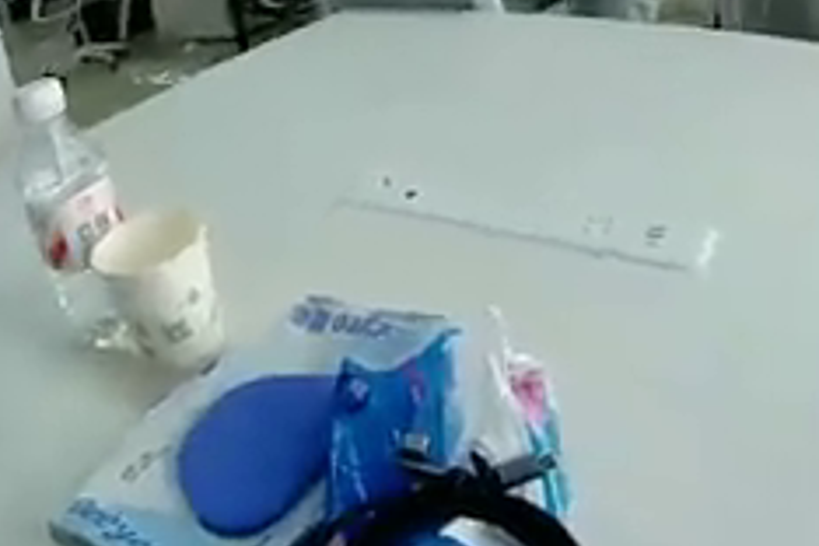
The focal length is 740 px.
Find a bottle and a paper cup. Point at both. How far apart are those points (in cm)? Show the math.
Bottle: pixel (71, 204), depth ≈ 42.2 cm
Paper cup: pixel (159, 309), depth ≈ 41.0 cm
Difference across the image ≈ 8.8 cm
Depth difference = 42.2 - 41.0 = 1.2 cm
Total distance = sqrt(difference across the image^2 + depth difference^2) = sqrt(8.8^2 + 1.2^2) = 8.9 cm
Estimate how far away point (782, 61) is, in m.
0.824
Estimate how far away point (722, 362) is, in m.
0.392
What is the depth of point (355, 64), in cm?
97.2
